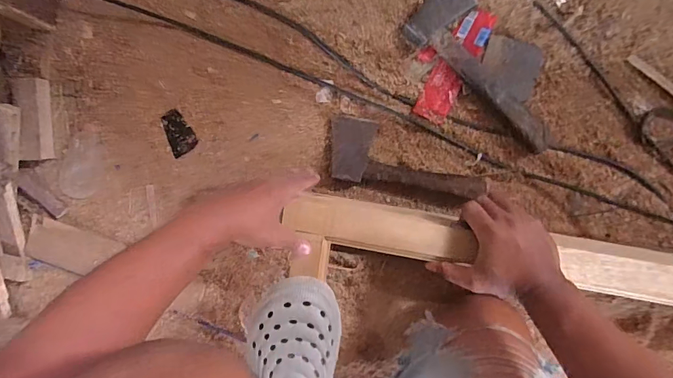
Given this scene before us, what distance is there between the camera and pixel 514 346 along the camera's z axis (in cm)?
57.1

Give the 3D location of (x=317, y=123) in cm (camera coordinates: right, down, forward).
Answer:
(-3.6, -11.7, 69.9)

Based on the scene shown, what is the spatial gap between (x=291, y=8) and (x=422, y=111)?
0.292 metres

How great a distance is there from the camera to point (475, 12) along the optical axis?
68.6cm

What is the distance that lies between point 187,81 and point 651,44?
79.5 centimetres

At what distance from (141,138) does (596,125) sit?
0.794m

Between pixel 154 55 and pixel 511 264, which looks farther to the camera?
pixel 154 55

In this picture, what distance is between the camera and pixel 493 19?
2.262 ft

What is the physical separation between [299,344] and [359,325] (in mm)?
245

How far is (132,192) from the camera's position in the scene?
71.2 centimetres

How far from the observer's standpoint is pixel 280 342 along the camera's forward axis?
51.3 cm

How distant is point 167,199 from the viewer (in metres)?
0.718

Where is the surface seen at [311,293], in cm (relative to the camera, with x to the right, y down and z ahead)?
(-3.4, 13.5, 51.4)

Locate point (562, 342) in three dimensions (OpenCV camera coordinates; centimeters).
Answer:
(24.0, 16.4, 45.9)

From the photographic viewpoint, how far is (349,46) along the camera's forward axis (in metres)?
0.685

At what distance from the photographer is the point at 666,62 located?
0.704 m

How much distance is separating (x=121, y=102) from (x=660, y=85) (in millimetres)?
931

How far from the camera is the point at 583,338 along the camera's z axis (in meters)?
0.446

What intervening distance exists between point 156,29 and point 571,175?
76.3 centimetres

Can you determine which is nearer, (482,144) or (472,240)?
(472,240)

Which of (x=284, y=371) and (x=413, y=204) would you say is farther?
(x=413, y=204)
